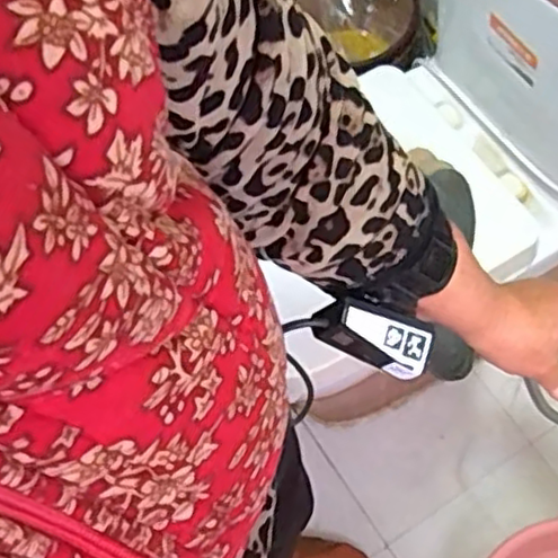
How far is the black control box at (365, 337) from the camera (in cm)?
43.5
